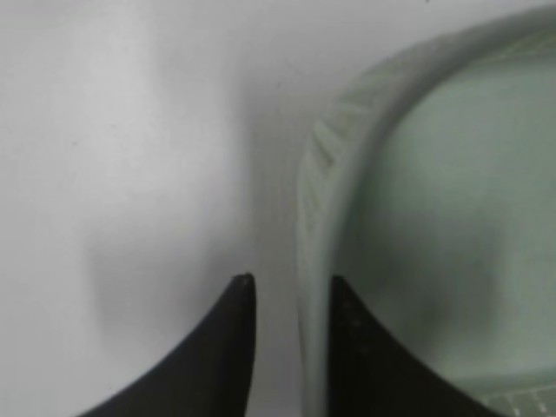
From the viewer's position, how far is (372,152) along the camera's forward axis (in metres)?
0.15

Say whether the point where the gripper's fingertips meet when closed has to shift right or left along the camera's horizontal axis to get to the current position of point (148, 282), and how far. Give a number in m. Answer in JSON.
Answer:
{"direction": "left", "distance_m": 0.049}

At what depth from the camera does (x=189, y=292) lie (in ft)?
0.51

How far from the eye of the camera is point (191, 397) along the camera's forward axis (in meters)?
0.07

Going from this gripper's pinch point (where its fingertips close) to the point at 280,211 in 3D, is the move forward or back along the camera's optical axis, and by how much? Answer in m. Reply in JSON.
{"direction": "forward", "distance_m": 0.034}

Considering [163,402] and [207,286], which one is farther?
[207,286]

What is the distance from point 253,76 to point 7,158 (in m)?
0.08

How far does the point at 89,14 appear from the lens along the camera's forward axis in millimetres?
128

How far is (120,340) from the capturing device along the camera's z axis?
0.16 meters

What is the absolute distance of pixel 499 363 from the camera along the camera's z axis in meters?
0.18

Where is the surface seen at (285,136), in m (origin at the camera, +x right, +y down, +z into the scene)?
(0.003, -0.020, 0.146)

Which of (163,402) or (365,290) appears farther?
(365,290)

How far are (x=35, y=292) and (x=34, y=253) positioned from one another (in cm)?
1.5

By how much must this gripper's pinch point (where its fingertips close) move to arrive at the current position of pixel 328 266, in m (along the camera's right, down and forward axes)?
(0.016, -0.008, 0.040)

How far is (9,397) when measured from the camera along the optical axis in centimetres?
16.1

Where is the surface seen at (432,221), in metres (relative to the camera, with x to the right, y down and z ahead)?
(0.057, 0.010, 0.159)

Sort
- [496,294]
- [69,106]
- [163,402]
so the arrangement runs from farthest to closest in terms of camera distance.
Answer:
1. [496,294]
2. [69,106]
3. [163,402]

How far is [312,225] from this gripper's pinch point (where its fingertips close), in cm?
4.6

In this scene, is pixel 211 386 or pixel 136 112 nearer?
pixel 211 386

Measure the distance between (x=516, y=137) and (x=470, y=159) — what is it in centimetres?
1.8

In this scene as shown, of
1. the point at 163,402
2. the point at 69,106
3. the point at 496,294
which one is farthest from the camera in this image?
the point at 496,294

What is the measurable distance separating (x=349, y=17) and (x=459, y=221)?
0.08 m

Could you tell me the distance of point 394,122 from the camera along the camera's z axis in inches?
5.89

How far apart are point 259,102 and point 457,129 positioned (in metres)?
0.07

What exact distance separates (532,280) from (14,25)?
7.94 inches

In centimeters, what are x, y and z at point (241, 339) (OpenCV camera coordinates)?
(-0.8, 3.1, 9.0)

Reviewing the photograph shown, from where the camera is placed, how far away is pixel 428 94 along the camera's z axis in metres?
0.15
